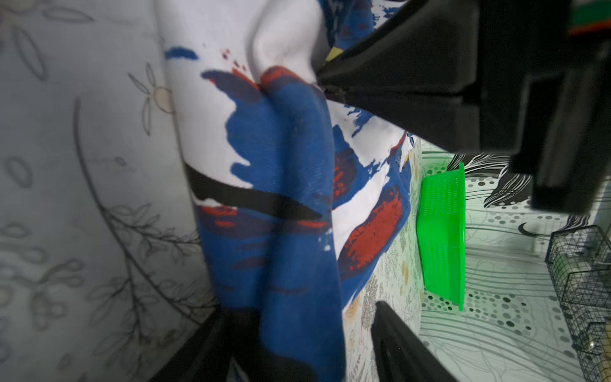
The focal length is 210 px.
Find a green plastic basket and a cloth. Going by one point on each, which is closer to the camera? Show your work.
Green plastic basket: at (440, 224), depth ≈ 50.3 cm
Cloth: at (300, 173), depth ≈ 8.6 cm
Depths: 8.6 < 50.3
Answer: cloth
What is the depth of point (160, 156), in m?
0.077
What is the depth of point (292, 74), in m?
0.093
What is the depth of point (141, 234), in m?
0.072
